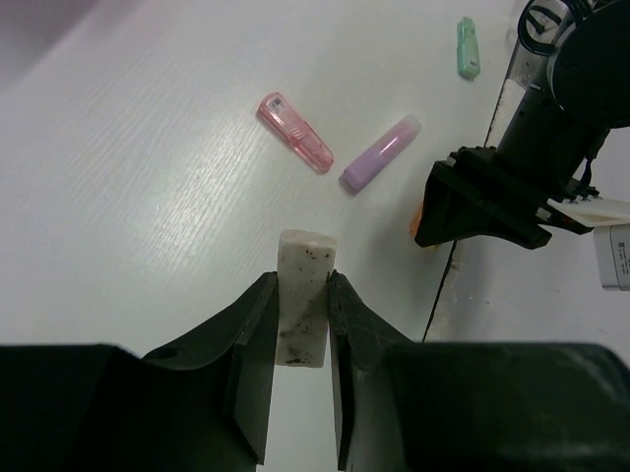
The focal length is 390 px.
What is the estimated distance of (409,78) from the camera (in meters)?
0.43

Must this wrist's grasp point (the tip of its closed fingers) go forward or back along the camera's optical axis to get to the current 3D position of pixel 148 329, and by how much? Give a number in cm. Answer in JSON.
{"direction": "forward", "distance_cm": 12.8}

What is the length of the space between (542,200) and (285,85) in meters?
0.25

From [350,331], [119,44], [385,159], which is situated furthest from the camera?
[385,159]

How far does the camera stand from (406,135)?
1.318 ft

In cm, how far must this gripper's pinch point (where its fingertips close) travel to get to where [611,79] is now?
17.6

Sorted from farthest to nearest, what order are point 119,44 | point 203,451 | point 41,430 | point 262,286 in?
point 119,44 > point 262,286 > point 203,451 > point 41,430

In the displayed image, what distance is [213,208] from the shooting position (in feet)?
1.03

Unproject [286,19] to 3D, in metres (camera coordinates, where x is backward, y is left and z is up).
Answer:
(-0.387, 0.032, 0.220)

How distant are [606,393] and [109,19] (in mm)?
398

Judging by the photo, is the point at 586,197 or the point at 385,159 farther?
the point at 385,159

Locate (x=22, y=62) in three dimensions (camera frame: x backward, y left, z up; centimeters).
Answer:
(-28.5, 22.1, 13.0)

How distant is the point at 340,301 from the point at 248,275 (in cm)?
21.2

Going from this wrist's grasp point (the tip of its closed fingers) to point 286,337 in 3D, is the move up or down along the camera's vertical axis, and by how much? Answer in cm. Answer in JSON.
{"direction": "down", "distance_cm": 2.0}

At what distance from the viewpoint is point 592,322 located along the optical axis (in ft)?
1.49

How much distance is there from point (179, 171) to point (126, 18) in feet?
0.47

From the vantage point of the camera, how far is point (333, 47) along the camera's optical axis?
401mm

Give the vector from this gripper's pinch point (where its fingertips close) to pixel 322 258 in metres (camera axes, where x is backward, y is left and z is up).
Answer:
(0.016, -0.008, 0.011)

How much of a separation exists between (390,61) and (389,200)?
6.51 inches

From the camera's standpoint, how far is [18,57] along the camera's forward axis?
11.21 inches

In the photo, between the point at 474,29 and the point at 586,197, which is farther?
the point at 474,29

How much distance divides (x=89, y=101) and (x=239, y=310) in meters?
0.28

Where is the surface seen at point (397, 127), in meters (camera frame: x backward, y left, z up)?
(-0.402, -0.082, 0.114)

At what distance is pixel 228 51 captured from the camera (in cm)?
35.3

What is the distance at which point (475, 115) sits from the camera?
463 mm

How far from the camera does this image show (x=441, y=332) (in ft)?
1.22

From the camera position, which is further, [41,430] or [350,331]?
[350,331]
